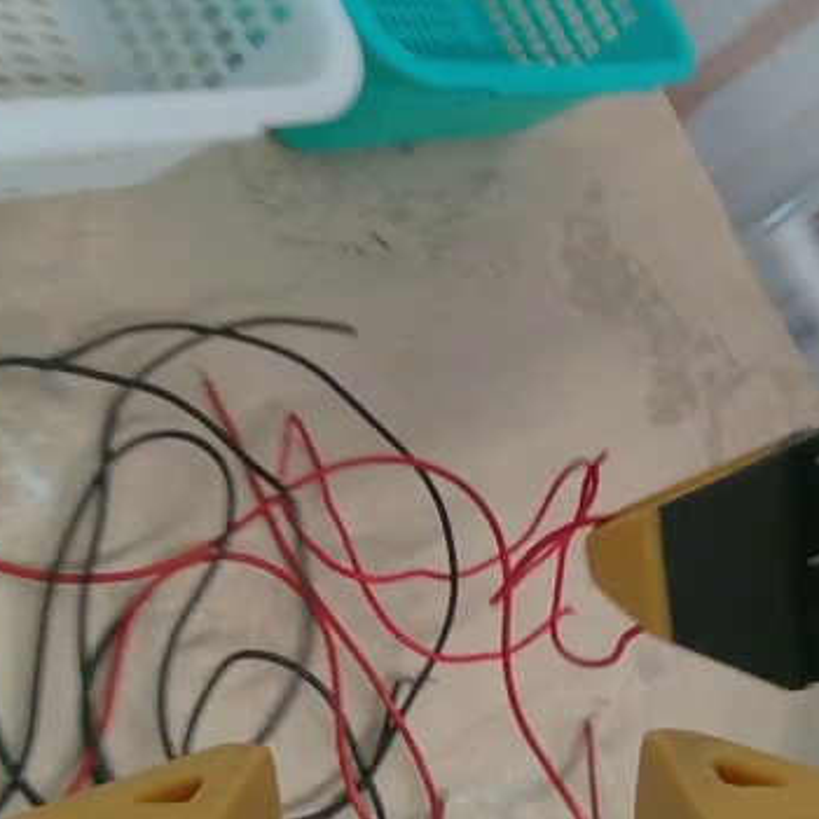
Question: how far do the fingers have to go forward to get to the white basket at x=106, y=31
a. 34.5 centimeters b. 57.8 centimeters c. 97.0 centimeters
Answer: a

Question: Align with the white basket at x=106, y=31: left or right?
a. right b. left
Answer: b

